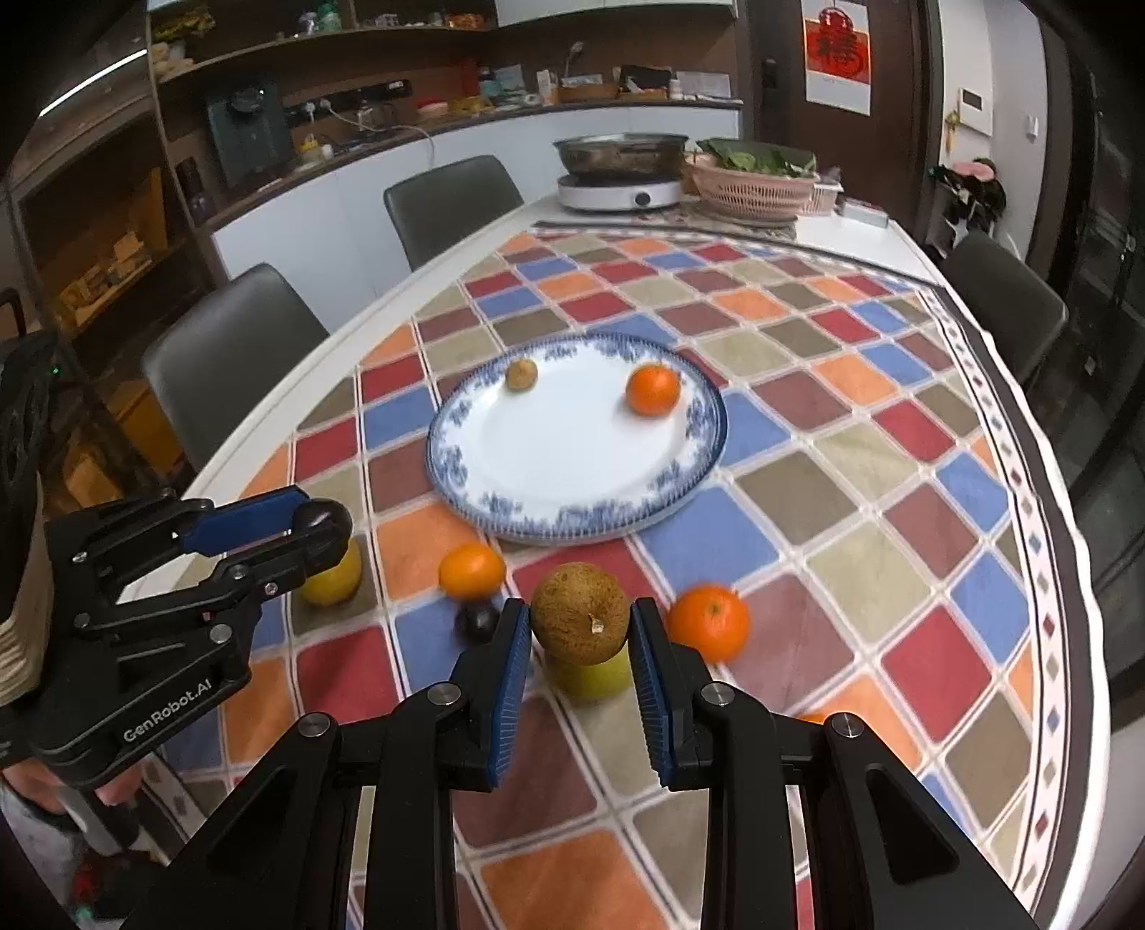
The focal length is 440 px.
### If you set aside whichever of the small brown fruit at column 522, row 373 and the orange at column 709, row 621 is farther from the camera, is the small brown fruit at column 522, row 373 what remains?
no

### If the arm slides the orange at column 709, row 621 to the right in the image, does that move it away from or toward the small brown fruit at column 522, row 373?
away from

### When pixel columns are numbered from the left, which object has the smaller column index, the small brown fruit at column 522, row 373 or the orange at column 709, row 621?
the small brown fruit

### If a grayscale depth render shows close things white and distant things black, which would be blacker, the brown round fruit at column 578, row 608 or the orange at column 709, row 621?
the orange

